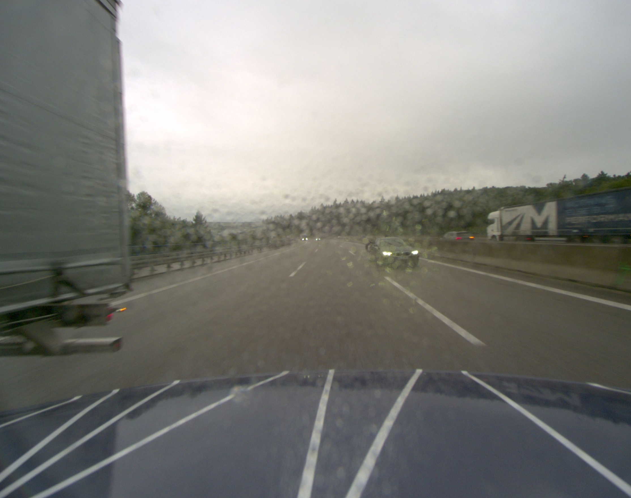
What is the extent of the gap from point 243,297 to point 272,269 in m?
6.81

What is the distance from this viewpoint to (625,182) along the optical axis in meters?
31.4

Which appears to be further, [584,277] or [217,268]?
[217,268]

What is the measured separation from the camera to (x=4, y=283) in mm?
1773

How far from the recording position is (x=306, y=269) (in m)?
13.5

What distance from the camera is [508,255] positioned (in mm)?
9256

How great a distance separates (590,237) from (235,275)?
23.8 meters

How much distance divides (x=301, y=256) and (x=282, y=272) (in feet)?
31.8

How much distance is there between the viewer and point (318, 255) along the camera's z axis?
23.0 metres

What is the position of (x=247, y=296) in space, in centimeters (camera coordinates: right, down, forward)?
(-198, 139, 785)

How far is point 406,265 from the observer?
13441 millimetres

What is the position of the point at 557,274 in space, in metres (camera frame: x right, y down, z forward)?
(7.09, 0.76, 7.13)

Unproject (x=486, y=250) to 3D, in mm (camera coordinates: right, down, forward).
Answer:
(7414, 80, 10708)

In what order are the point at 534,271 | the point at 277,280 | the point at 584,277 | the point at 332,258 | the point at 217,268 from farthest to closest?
1. the point at 332,258
2. the point at 217,268
3. the point at 277,280
4. the point at 534,271
5. the point at 584,277

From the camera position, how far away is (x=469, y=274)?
9841 millimetres

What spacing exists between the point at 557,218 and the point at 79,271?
2775cm

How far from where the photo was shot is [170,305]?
7240mm

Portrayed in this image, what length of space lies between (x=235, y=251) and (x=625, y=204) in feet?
93.0

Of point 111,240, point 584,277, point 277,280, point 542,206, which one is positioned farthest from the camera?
point 542,206

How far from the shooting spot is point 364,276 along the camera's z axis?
1052 centimetres

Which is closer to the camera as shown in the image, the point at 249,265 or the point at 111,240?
the point at 111,240

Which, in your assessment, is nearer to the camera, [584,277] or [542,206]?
[584,277]

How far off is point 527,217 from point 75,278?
98.4ft
